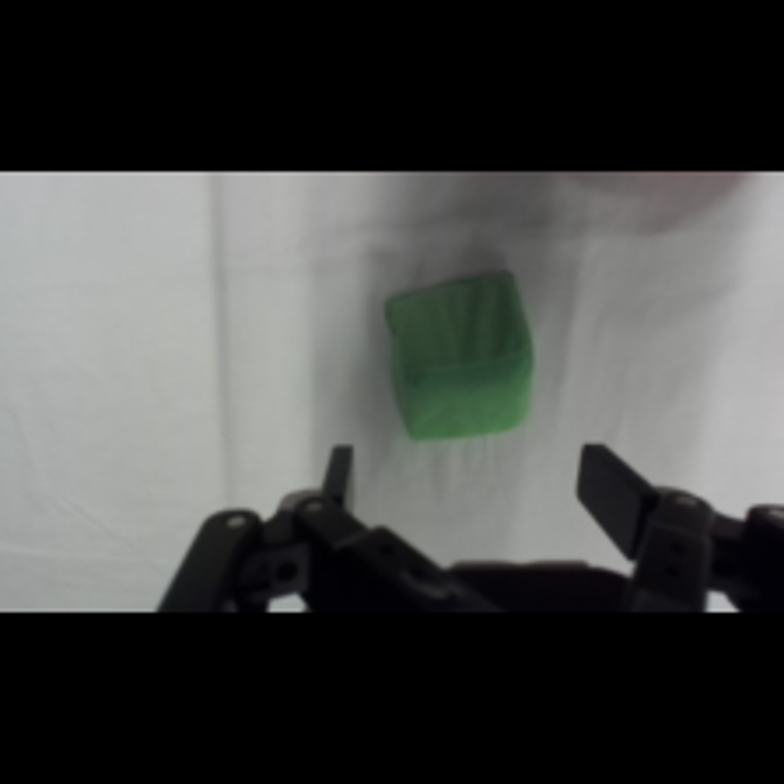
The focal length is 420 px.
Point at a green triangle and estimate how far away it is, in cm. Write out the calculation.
Location: (460, 355)
Edges: (446, 281), (477, 435)
Size in pixels = √((477 − 446)² + (435 − 281)²) = 157 px
True size ≈ 9.7 cm
Depth = focal length × true size / size in pixels = 420 × 9.7 / 157 = 25.9 cm
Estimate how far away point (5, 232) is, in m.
0.274
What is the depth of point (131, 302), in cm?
28.2
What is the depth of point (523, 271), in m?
0.265
